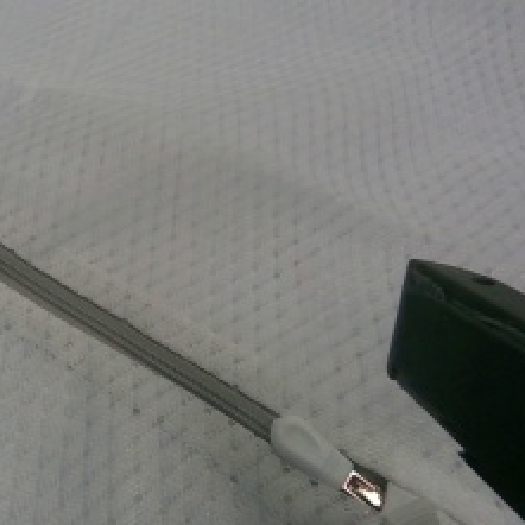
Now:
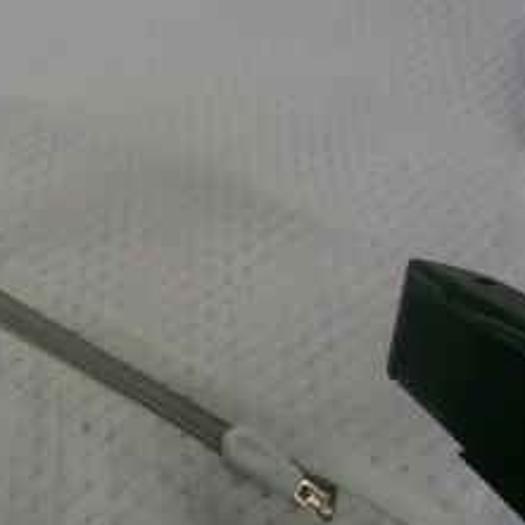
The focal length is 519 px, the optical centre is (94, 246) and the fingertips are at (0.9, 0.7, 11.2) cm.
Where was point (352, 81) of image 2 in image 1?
[405, 80]
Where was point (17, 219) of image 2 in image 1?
[69, 209]
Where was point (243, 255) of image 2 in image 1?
[292, 249]
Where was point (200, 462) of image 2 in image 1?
[248, 449]
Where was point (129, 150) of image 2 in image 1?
[179, 145]
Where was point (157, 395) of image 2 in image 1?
[206, 383]
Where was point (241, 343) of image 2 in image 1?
[289, 334]
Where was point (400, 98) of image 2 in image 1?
[454, 97]
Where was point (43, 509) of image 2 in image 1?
[94, 487]
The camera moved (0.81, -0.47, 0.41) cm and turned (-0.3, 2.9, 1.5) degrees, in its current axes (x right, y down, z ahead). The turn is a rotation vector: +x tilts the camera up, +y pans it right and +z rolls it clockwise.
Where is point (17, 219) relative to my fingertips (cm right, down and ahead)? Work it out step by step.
Same point in image 1: (69, 209)
Lens distortion: small
With the camera's turn undone = (69, 209) rotated by (0.3, -2.9, -1.5) degrees = (42, 207)
Shift in x = 42 - 17 = 25 px
Pixels from centre = 42 - 94 = -52 px
Depth = (focal length · move right - pixels from centre · move ahead) / shift = (519 · 0.81 - (-52) · 0.41) / 25 = (420.39 - (-21.32)) / 25 = 441.71 / 25 = 17.7 cm
Right of the camera = (x - centre x) · depth / focal length = (17 - 94) · 17.7 / 519 = -2.6 cm
Down from the camera = (y - centre y) · depth / focal length = (219 - 246) · 17.7 / 519 = -0.9 cm
Offset = (right, down, depth) - fingertips = (-2.6, -0.9, 17.7) - (0.9, 0.7, 11.2) = (-3.5, -1.6, 6.5) cm
Between the fingers? no
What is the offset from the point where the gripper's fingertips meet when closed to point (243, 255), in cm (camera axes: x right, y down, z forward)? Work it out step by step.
Same point in image 1: (292, 249)
Lens distortion: small
With the camera's turn undone = (292, 249) rotated by (0.3, -2.9, -1.5) degrees = (262, 242)
Shift in x = 262 - 243 = 19 px
Pixels from centre = 262 - 94 = 168 px
Depth = (focal length · move right - pixels from centre · move ahead) / shift = (519 · 0.81 - 168 · 0.41) / 19 = (420.39 - 68.88) / 19 = 351.51 / 19 = 18.5 cm
Right of the camera = (x - centre x) · depth / focal length = (243 - 94) · 18.5 / 519 = 5.3 cm
Down from the camera = (y - centre y) · depth / focal length = (255 - 246) · 18.5 / 519 = 0.3 cm
Offset = (right, down, depth) - fingertips = (5.3, 0.3, 18.5) - (0.9, 0.7, 11.2) = (4.4, -0.4, 7.3) cm
Between the fingers? no
